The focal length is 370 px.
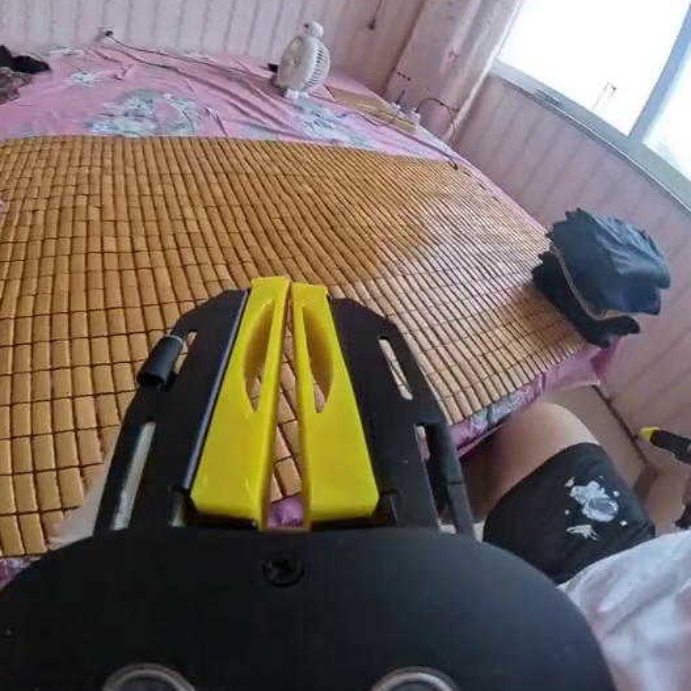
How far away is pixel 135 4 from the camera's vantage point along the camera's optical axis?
3.501 ft

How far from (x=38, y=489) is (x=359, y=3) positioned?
256.3 cm

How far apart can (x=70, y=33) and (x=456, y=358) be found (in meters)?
2.130

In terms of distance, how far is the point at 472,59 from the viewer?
158.0 cm

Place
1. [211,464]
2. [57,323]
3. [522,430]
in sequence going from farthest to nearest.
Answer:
[522,430]
[57,323]
[211,464]

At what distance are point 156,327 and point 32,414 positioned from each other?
0.200 m

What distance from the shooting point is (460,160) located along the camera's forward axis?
1.442 m

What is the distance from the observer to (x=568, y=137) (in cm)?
149.2

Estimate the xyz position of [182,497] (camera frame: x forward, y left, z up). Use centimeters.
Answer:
(6.4, 3.0, -3.0)

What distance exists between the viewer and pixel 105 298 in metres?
0.442

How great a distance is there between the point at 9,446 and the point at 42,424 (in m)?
0.047

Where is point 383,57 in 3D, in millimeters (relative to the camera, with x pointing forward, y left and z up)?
(1939, -311, 1859)

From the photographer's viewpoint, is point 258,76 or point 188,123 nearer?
point 188,123

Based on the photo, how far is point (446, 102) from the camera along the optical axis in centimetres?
175.9

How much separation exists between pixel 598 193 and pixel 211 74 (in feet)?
6.119

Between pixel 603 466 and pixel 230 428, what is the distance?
1.842ft

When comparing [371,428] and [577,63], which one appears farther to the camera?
[577,63]

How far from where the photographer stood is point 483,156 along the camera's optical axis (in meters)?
1.856

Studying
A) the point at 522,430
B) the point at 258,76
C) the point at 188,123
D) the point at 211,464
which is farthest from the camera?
the point at 258,76

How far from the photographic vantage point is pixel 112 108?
775 millimetres

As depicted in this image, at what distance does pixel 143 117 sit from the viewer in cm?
80.1

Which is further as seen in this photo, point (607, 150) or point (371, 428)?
point (607, 150)

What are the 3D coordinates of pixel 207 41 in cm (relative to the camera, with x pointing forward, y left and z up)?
(141.7, 70.0, 159.3)
